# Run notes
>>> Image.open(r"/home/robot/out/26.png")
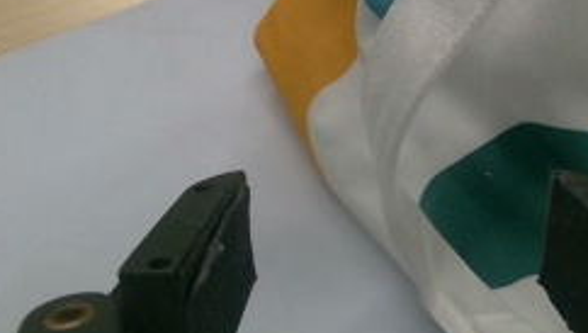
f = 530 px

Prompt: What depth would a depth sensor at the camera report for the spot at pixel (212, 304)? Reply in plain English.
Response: About 8.2 centimetres.

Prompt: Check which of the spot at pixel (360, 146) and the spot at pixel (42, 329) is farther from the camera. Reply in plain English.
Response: the spot at pixel (360, 146)

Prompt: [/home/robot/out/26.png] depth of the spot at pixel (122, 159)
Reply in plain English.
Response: 25.5 centimetres or so.

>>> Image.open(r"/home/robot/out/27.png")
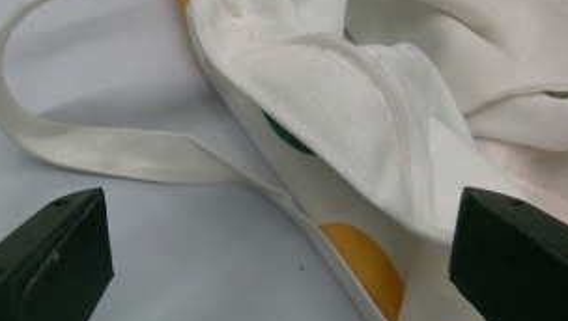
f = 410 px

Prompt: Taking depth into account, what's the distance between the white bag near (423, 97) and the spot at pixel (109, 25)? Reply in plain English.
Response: roughly 18.3 centimetres

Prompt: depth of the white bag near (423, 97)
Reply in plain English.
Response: It's 14.1 centimetres away.

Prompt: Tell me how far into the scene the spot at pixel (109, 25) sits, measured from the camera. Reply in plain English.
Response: The camera is 23.1 centimetres from the spot at pixel (109, 25).

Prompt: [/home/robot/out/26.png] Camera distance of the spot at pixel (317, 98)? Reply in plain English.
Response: The camera is 22.7 centimetres from the spot at pixel (317, 98).

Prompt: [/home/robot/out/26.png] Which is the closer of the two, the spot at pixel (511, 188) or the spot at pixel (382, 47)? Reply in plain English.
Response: Going with the spot at pixel (382, 47).

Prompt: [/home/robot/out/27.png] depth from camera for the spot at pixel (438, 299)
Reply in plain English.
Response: The camera is 16.2 centimetres from the spot at pixel (438, 299).

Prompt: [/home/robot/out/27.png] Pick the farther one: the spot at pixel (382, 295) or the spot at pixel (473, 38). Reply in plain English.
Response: The spot at pixel (473, 38) is the more distant one.

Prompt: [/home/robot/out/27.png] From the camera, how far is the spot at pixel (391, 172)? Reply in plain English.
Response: 11.6 centimetres, roughly.

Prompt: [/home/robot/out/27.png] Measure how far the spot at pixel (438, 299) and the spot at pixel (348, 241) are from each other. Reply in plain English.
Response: roughly 4.2 centimetres

